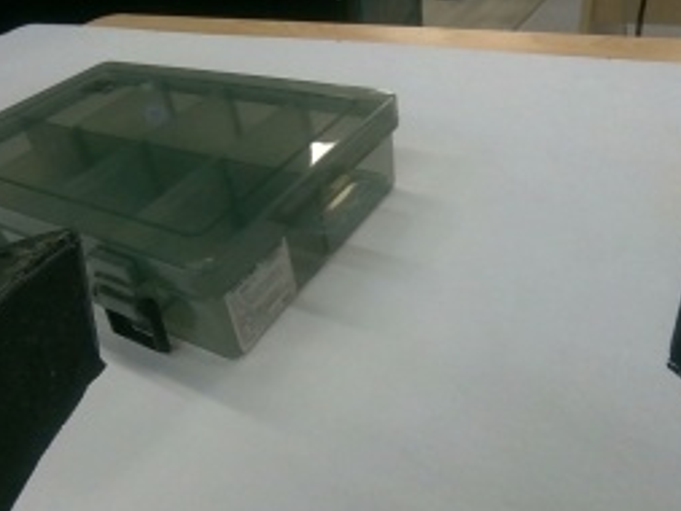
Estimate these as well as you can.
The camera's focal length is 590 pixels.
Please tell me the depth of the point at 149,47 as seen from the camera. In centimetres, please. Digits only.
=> 52.2
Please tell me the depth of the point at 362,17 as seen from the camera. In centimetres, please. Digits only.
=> 163.4
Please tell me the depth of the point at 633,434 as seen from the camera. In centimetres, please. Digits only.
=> 16.5
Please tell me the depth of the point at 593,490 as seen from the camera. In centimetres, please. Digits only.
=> 15.3
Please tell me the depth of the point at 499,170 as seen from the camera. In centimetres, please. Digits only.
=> 28.7
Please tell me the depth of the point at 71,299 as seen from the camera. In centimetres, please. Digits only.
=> 8.4
